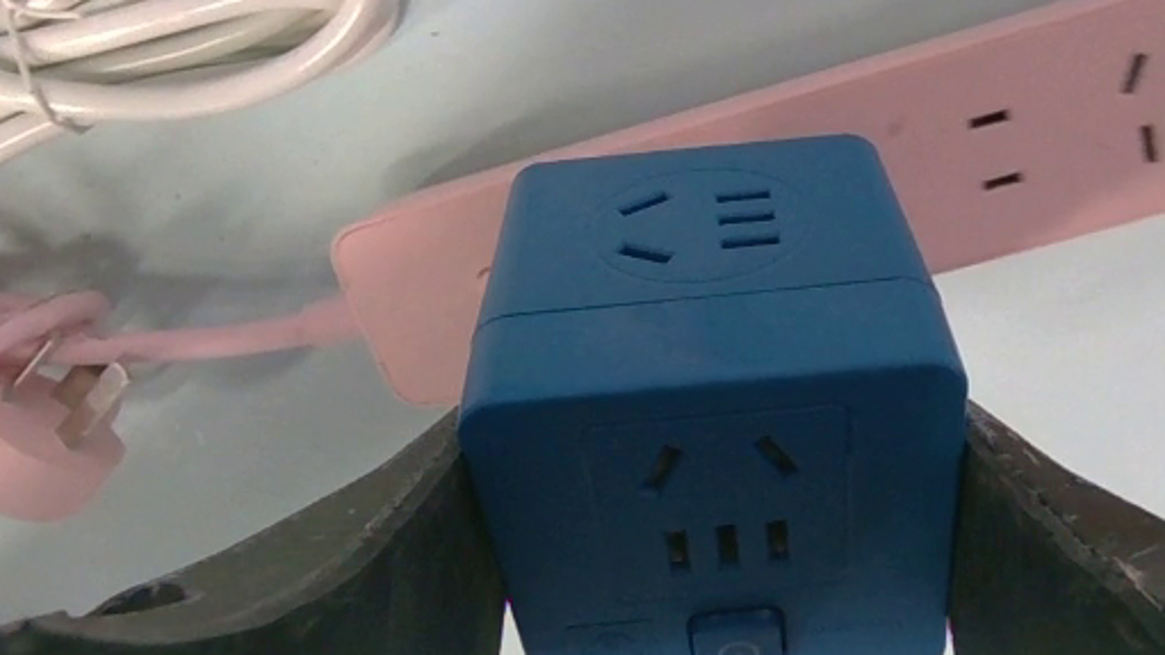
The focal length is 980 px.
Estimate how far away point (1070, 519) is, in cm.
9.4
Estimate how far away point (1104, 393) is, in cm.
23.8
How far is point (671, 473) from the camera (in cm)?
11.6
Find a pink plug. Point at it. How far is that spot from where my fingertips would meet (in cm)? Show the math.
Where the fingertips would meet: at (726, 409), depth ≈ 14.9 cm
Pink plug: at (21, 446), depth ≈ 20.7 cm
Forward = object depth - fingertip depth = 20.7 - 14.9 = 5.8 cm
Right of the fingertips ≈ -15.0 cm
Down from the fingertips ≈ 1.5 cm
Distance = √(forward² + right² + down²) = √(5.8² + (-15.0)² + 1.5²) = 16.2 cm
